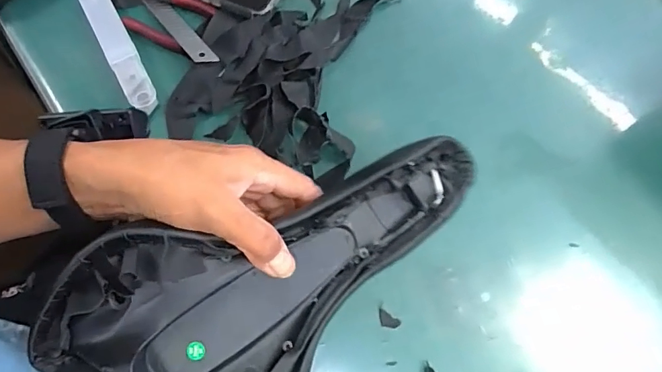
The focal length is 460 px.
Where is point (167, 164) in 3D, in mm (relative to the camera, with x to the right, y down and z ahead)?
(-86, -11, 233)

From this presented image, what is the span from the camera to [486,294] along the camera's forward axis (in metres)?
0.34

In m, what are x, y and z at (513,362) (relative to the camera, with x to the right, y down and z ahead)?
(0.113, 0.112, 0.331)

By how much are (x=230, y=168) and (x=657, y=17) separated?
0.42m

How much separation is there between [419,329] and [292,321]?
0.10 meters

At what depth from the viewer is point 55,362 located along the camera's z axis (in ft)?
0.79

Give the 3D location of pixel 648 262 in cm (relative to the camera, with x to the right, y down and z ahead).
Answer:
(21.6, 5.2, 37.3)

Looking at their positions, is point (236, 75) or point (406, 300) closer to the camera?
point (406, 300)

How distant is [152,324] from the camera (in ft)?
0.80

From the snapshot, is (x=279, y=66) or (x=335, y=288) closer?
(x=335, y=288)

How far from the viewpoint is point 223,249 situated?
0.25 m

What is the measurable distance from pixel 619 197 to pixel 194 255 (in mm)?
313

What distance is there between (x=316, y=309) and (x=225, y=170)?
9.5cm

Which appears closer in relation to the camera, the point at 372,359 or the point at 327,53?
the point at 372,359

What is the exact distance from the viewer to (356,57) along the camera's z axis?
1.303ft

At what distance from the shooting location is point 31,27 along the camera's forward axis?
1.211ft

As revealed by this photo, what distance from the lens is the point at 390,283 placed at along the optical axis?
1.092ft

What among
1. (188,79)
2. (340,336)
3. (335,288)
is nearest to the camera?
(335,288)

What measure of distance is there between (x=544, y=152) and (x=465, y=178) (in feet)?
0.43

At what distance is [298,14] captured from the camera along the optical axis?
40.1 centimetres

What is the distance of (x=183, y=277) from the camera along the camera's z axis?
9.87 inches

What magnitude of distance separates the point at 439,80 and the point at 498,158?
0.08 m

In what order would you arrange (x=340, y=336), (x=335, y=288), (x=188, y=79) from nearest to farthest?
(x=335, y=288) < (x=340, y=336) < (x=188, y=79)
